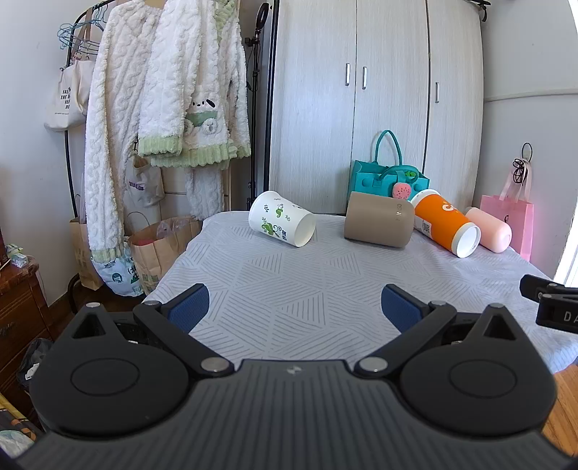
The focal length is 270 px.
checking depth order, point (100, 162) or point (283, 354) nearer the camera? Return JSON. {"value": "point (283, 354)"}
Point (340, 306) from point (430, 277), distance, in centimetres? Return JSON. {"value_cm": 14.4}
With point (340, 306) as zero, what's the depth of point (262, 94), in centimetres? Return JSON. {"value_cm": 90.5}
please estimate depth for point (128, 271)
Use centimetres. Return JSON. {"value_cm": 95.7}
Are the camera and point (163, 120) separated by more than 25 centimetres? Return JSON. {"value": true}
the depth at point (430, 277), in centimetres? Return JSON. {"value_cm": 31.3}
how far between point (163, 120) and point (100, 162)
Use centimetres. Return JSON. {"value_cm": 28.4}
